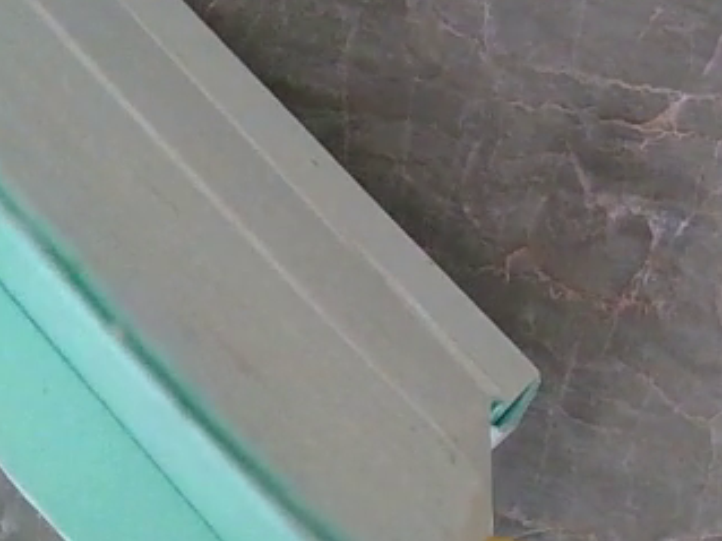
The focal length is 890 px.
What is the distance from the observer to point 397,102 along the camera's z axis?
0.237 metres

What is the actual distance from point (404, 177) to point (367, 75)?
0.029 metres

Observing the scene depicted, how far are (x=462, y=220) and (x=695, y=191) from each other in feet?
0.202

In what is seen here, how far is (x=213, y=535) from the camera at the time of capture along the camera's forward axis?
246 millimetres

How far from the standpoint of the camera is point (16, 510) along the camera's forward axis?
283 millimetres

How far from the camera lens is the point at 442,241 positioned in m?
0.239

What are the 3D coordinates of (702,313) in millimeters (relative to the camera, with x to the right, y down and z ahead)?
(90, 11, 225)

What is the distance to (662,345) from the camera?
22.8 centimetres

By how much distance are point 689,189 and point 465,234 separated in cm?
6.0

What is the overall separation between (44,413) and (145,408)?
0.026 m

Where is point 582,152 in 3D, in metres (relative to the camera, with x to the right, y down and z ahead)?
(0.058, -0.031, 0.226)

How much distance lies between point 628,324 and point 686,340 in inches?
0.63

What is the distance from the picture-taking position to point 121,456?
24.9 cm

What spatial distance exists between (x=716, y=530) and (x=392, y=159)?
0.133m

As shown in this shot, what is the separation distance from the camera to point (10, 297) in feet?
0.860

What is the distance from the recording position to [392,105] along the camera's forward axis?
237mm

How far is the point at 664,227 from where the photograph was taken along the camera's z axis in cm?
22.4

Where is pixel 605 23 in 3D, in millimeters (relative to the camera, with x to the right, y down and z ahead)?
(63, -63, 220)
